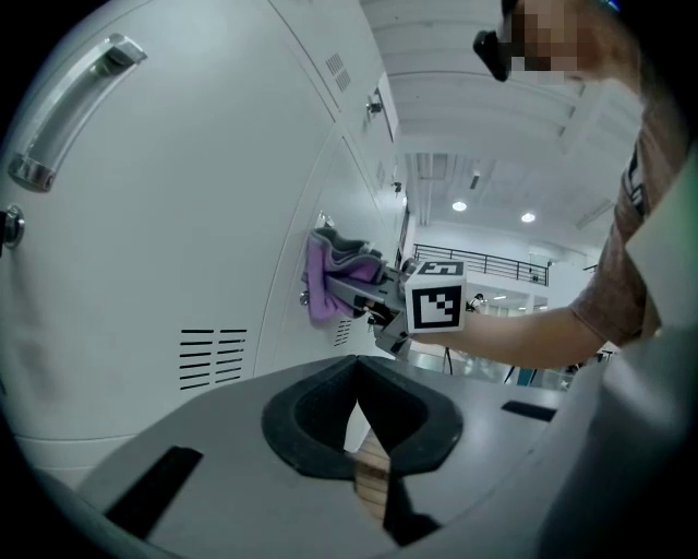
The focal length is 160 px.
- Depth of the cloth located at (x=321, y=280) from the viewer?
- about 23.6 cm
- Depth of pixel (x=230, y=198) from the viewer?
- about 11.4 cm
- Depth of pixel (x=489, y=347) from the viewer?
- about 19.0 cm
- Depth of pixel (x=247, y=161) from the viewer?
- about 11.6 cm
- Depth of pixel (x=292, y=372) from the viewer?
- about 8.0 cm
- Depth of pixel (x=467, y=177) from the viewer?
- about 371.3 cm
